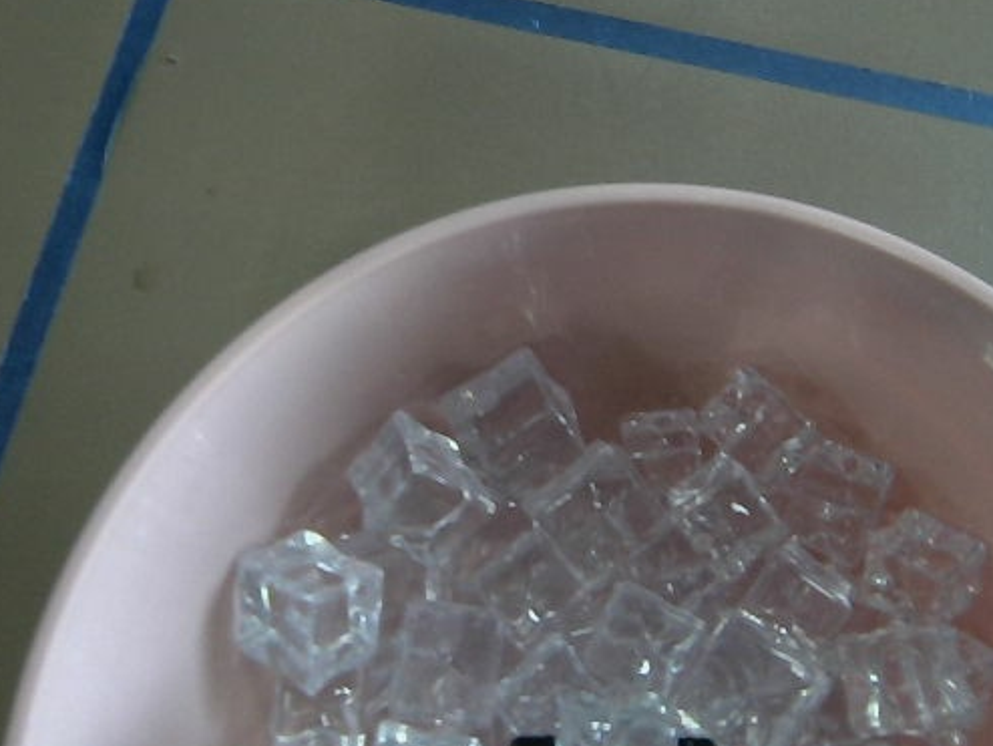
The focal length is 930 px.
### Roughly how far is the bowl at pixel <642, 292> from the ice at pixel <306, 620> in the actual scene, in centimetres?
9.7 centimetres.

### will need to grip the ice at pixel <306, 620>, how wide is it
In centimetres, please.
3.3 centimetres.

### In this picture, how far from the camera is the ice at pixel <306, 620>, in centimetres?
19.4 centimetres.

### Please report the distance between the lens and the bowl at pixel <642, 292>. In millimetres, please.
187 millimetres.

